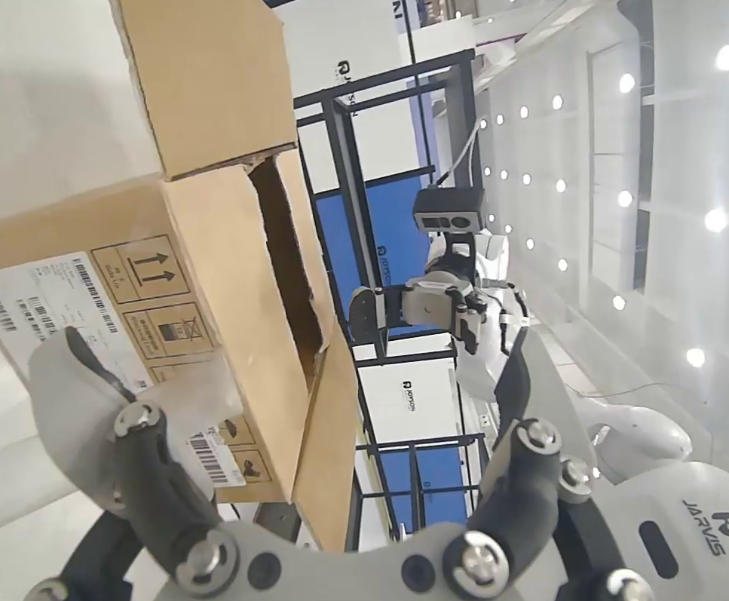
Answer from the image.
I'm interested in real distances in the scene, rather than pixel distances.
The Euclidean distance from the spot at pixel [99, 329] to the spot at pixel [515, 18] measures 6.23 m.
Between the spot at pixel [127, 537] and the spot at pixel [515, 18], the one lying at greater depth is the spot at pixel [515, 18].
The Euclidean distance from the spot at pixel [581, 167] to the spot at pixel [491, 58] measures 2.02 m.
